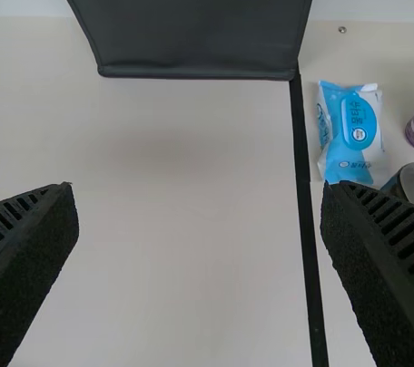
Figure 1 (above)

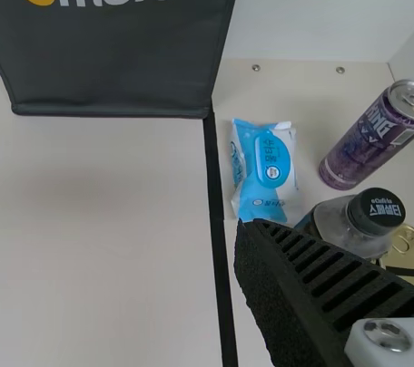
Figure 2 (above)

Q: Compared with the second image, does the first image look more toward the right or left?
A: Left.
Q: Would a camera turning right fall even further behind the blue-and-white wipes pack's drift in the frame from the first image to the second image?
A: Yes.
